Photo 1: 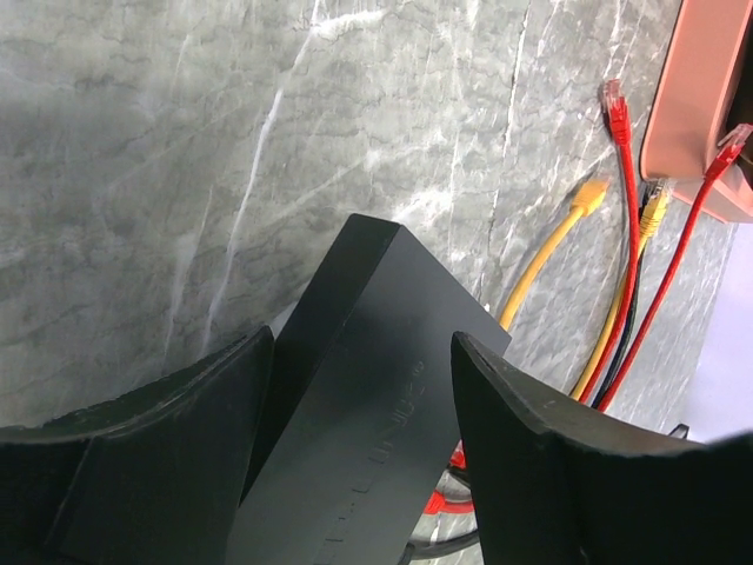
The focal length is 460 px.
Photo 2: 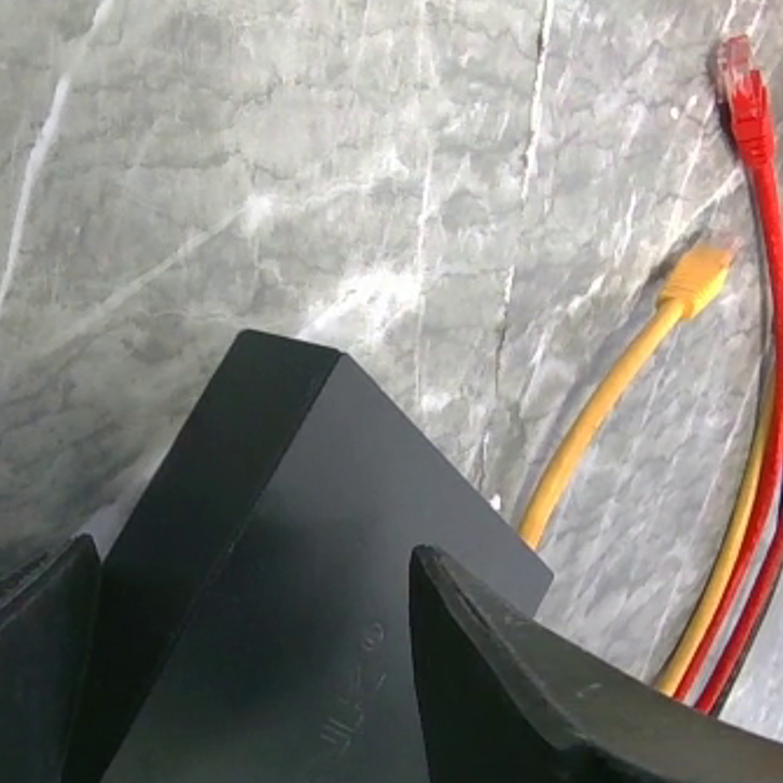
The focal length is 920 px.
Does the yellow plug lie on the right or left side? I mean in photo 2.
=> right
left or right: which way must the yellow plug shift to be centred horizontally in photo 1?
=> left
